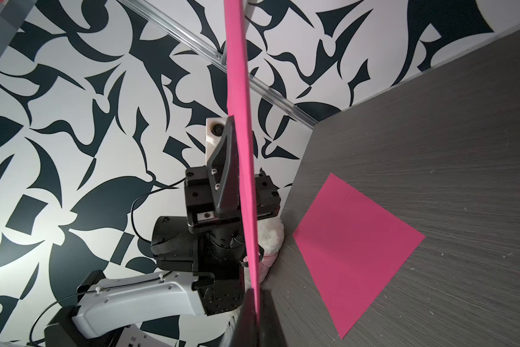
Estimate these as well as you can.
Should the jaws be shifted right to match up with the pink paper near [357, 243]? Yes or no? yes
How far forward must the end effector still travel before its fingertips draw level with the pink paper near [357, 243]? 0.246 m or so.
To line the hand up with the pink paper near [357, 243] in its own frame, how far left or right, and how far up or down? It's 0.180 m right and 0.189 m down in the gripper's frame.
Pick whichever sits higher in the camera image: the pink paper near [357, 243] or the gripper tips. In the camera image, the pink paper near [357, 243] appears higher than the gripper tips.
